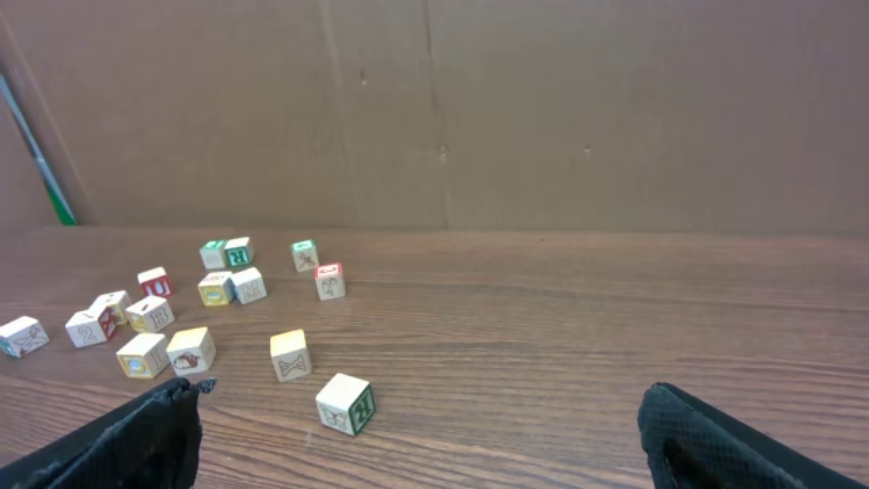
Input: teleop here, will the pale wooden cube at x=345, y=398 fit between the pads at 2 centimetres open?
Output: no
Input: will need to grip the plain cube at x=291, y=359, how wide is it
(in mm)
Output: 29 millimetres
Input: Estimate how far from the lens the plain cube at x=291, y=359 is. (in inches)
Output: 15.0 inches
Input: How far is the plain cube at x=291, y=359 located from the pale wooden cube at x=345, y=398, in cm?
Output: 8.6 centimetres
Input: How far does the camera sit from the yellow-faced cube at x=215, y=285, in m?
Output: 0.511 metres
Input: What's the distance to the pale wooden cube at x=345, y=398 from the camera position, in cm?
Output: 31.9 centimetres
